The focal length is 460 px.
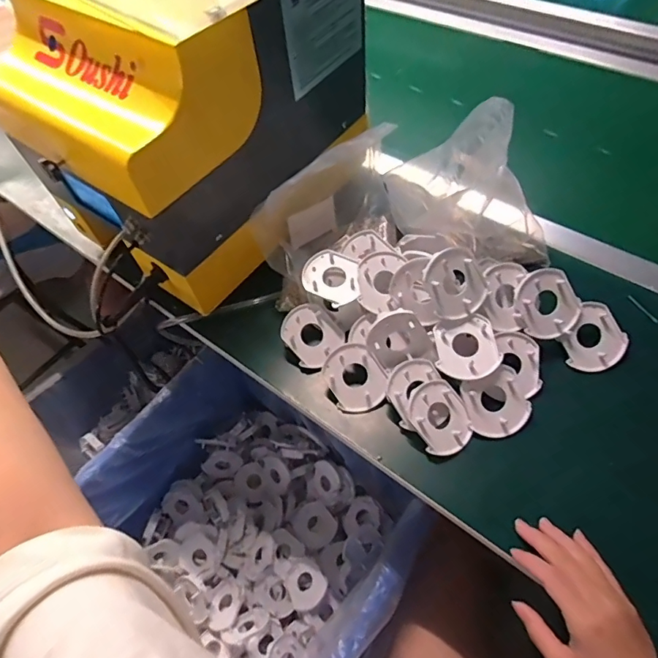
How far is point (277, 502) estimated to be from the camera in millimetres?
784

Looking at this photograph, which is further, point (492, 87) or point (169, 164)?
point (492, 87)

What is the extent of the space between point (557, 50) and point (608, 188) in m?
0.42

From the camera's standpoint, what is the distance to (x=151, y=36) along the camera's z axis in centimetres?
34.9

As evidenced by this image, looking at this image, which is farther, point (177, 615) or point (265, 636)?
point (265, 636)

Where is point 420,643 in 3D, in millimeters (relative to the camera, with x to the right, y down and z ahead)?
(111, 385, 565)

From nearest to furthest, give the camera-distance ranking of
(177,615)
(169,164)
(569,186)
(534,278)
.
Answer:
(177,615)
(169,164)
(534,278)
(569,186)

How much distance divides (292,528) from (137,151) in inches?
24.31

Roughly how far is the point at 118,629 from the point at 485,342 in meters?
0.38

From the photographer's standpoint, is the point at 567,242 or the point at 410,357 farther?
the point at 567,242

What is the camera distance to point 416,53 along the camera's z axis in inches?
42.49

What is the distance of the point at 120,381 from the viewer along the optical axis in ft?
3.85

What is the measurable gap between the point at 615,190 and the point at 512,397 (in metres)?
0.96

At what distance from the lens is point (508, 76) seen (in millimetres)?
1024

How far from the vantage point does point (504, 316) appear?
1.593 ft

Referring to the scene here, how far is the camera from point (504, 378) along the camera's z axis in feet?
1.50

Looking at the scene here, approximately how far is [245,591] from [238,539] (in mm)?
76

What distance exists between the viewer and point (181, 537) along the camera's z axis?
75.7cm

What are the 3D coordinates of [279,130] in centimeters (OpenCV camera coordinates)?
(-6.0, -24.0, 55.9)

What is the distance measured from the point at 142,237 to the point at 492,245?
0.40 m

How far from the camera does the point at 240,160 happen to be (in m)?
0.55

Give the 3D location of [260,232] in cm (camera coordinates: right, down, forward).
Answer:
(-7.6, -10.8, 51.3)

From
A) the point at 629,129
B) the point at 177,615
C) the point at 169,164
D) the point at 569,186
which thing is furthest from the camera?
the point at 569,186
